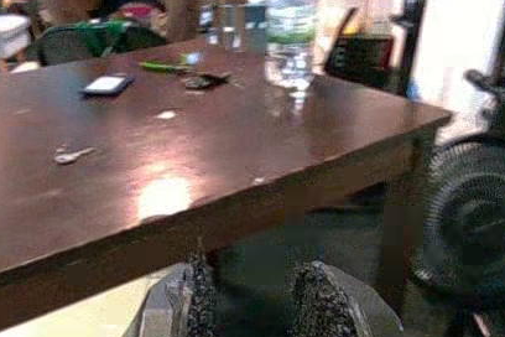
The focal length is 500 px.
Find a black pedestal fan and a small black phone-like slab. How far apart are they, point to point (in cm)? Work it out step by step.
Black pedestal fan: at (503, 219), depth ~ 83.9 cm
Small black phone-like slab: at (108, 83), depth ~ 85.1 cm
Difference in the image plane ~ 70.4 cm
Depth difference = 85.1 - 83.9 = 1.2 cm
Straight-line distance = sqrt(difference in the image plane**2 + depth difference**2) = sqrt(70.4**2 + 1.2**2) = 70.4 cm
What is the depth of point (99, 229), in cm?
41.8
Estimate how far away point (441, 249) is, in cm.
84.3
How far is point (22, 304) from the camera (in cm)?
40.0
